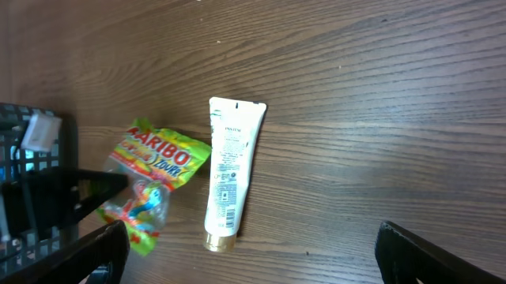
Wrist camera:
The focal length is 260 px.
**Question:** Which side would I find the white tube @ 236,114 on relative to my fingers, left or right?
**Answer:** left

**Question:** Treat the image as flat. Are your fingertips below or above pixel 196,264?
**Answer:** above

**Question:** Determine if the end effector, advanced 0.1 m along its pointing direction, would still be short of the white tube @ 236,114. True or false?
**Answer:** true

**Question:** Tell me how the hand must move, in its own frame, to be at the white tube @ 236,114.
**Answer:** left: 0.022 m, down: 0.042 m, forward: 0.262 m

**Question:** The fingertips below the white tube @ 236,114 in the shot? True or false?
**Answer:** true

